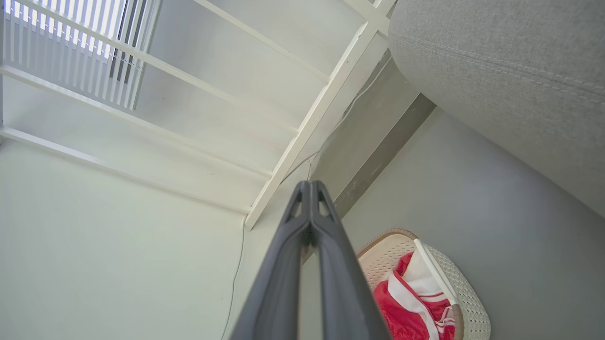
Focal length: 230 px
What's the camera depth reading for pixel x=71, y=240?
67.0cm
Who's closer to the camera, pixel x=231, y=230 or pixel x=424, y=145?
pixel x=424, y=145
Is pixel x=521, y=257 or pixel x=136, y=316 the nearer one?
pixel x=521, y=257
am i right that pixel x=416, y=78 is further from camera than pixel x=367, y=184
no
